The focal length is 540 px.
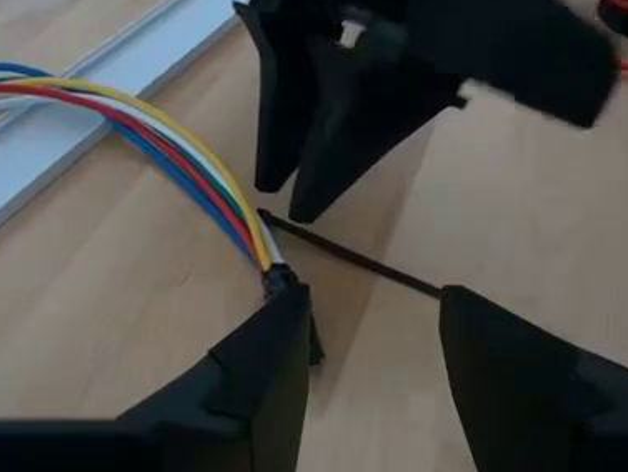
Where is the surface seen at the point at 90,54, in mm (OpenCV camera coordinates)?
(-136, -111, 330)

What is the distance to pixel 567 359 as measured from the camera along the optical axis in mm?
73

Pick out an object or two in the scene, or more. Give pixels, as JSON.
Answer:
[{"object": "cables", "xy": [129, 104]}]

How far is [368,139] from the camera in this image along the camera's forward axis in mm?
203

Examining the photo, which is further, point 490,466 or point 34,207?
point 34,207

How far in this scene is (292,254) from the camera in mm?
245

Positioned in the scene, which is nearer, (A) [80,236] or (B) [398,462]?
(B) [398,462]

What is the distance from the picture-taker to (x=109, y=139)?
290 mm

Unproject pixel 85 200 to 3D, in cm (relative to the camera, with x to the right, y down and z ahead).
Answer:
(-11.0, -1.7, 26.4)

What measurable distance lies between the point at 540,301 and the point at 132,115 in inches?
8.46

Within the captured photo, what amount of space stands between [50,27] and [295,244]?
24.0 centimetres

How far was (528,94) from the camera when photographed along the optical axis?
0.444 feet

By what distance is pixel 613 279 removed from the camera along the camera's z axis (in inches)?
9.26

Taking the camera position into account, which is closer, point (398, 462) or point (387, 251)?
point (398, 462)

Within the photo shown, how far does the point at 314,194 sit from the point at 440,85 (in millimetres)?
64

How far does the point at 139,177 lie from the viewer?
0.897 feet

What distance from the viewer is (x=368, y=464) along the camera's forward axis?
191 mm

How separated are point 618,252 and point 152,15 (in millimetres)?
312
